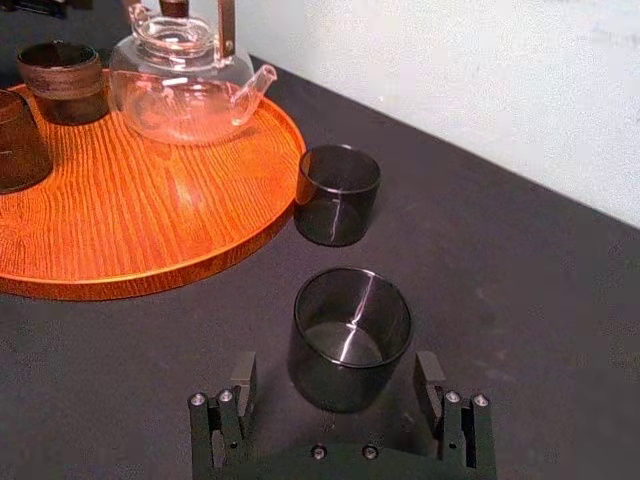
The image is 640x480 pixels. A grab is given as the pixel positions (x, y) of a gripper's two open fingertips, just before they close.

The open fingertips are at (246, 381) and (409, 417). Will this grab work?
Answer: No

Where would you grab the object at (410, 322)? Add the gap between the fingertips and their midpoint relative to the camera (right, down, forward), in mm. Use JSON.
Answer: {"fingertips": [[276, 315], [418, 363]], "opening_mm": 87, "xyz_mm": [14, 55, 232]}

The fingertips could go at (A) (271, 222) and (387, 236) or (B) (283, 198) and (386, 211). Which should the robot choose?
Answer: B

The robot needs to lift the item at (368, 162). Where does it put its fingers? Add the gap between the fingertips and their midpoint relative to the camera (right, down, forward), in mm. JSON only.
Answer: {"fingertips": [[284, 186], [387, 205]], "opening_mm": 86, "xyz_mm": [11, -41, 326]}

